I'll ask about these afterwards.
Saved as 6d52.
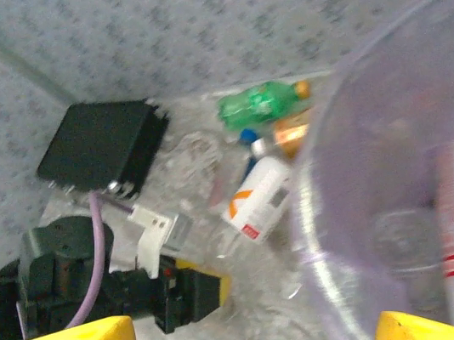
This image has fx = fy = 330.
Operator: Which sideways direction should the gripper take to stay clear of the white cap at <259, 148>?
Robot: Left
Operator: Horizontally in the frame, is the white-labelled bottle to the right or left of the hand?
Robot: Right
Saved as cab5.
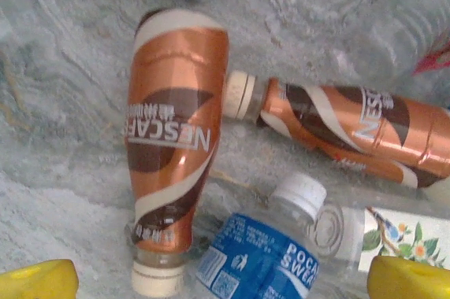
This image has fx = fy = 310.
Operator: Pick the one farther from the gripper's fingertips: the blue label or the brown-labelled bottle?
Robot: The brown-labelled bottle
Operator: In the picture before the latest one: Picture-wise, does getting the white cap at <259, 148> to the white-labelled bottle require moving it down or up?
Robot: Down
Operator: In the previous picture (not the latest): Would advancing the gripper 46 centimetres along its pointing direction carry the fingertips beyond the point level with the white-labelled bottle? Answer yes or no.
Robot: Yes
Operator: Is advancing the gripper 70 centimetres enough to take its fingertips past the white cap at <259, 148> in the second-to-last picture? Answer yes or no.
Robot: Yes
